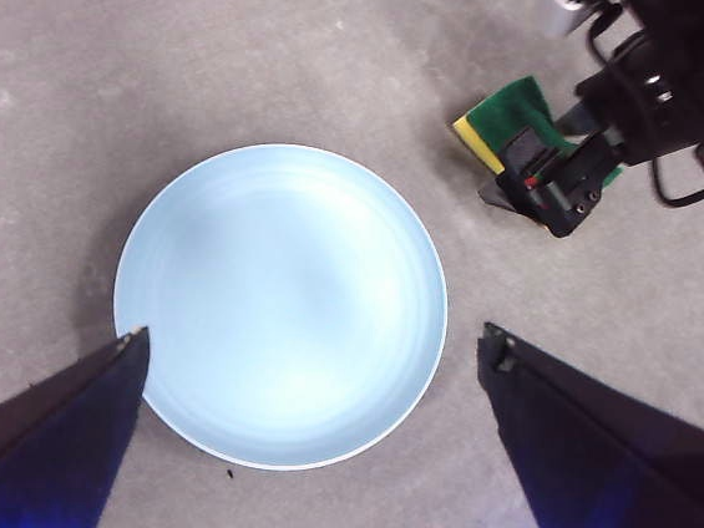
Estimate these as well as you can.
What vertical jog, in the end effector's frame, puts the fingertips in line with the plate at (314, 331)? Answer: down 115 millimetres
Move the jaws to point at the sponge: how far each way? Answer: right 142 millimetres; up 5 millimetres
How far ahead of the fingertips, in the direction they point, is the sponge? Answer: 293 millimetres
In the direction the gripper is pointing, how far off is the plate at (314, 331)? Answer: 200 millimetres
